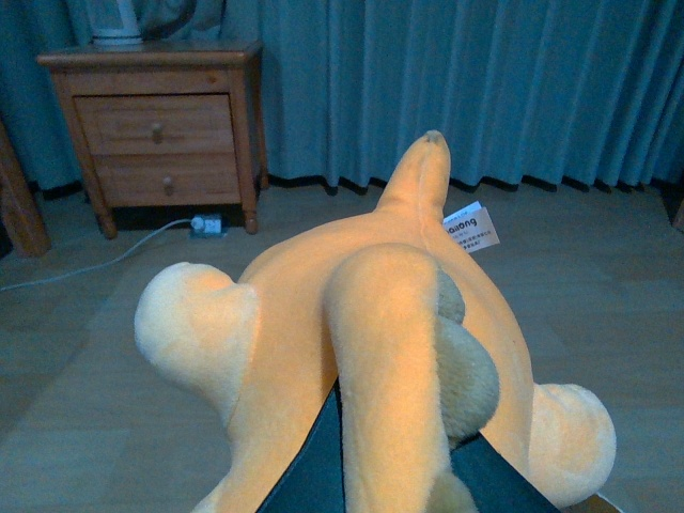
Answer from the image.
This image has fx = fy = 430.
the surface at (419,290) → the surface at (107,179) length (feet) = 4
the surface at (491,371) → the surface at (494,49) length (feet) = 5
the surface at (355,174) → the surface at (185,119) length (feet) = 2
the surface at (185,119) or the surface at (486,143) farther away = surface at (486,143)
depth of the surface at (107,179) (feet) = 4
